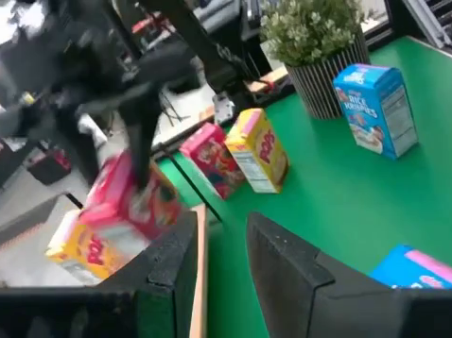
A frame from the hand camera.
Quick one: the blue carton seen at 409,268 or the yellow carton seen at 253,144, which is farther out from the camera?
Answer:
the yellow carton
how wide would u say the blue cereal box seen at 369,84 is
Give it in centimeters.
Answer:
7.9 cm
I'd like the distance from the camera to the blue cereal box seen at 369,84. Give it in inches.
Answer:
14.4 in
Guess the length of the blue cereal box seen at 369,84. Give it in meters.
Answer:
0.133 m
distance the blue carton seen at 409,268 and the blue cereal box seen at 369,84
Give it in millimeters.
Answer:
247 mm
